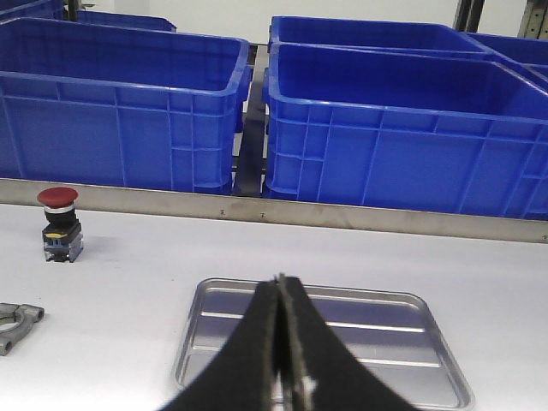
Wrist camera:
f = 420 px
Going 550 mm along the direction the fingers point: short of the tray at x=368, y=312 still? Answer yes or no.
No

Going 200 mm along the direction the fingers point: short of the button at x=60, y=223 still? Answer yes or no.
Yes

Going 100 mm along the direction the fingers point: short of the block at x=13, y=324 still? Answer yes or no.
Yes

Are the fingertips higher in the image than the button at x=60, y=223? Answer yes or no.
No

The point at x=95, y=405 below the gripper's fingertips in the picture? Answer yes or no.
Yes

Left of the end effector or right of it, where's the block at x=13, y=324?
Left

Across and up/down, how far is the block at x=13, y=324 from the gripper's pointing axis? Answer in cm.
Left: 23.1 cm, down: 16.6 cm

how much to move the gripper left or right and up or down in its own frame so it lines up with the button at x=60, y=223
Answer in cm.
Left: 23.2 cm, down: 11.6 cm

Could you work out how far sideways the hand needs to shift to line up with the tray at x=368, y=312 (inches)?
Right: 3.7 in

